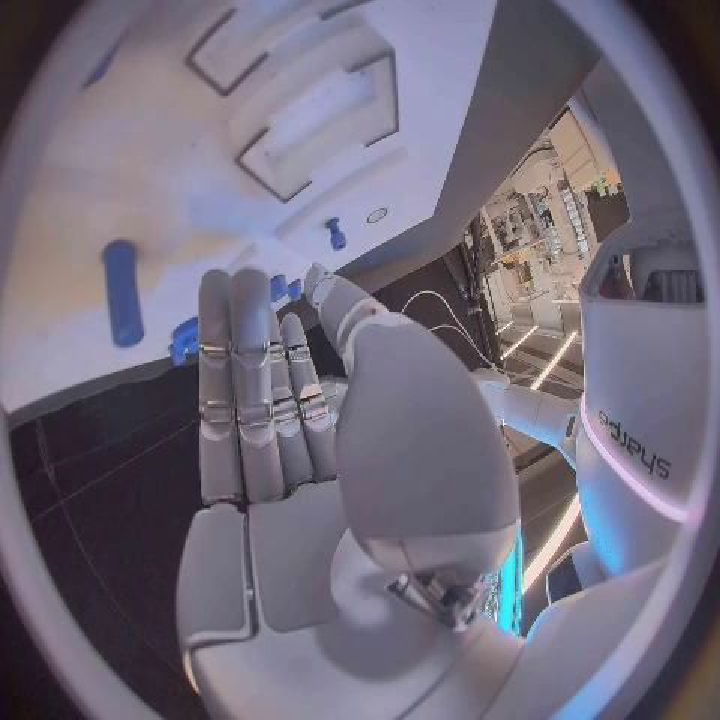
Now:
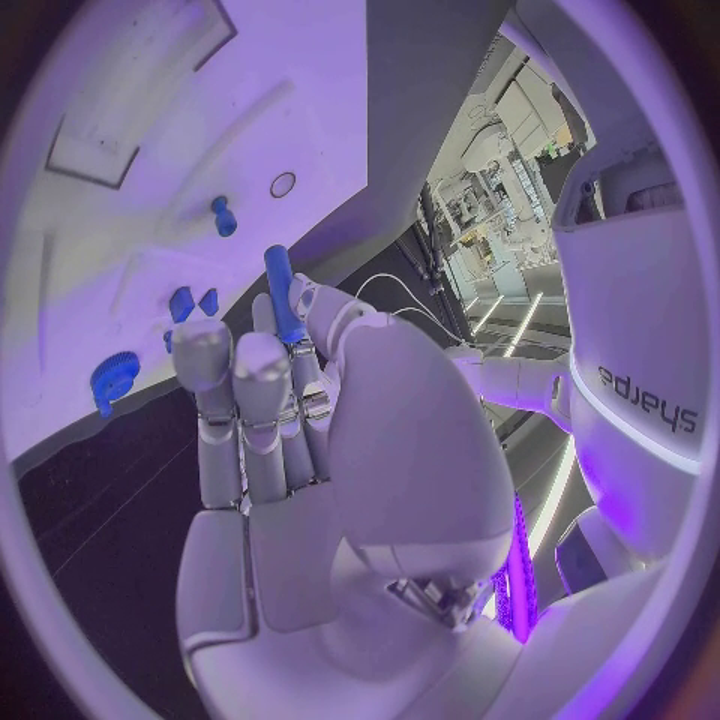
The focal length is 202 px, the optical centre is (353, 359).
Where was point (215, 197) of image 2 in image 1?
[331, 218]
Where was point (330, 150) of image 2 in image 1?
[414, 194]
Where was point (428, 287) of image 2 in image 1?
[466, 305]
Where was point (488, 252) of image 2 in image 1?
[528, 278]
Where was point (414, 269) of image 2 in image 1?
[456, 286]
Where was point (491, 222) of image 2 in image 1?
[534, 248]
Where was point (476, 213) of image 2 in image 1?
[520, 235]
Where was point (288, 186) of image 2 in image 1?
[380, 217]
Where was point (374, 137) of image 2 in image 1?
[446, 186]
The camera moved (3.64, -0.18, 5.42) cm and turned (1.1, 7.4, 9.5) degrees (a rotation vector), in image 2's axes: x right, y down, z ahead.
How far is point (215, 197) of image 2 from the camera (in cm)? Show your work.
Match in image 1: (331, 218)
Lens distortion: too large to triangulate
Estimated depth ≈ 9.7 cm
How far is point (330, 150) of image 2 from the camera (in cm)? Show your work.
Match in image 1: (414, 194)
Lens distortion: too large to triangulate
Estimated depth ≈ 13.5 cm
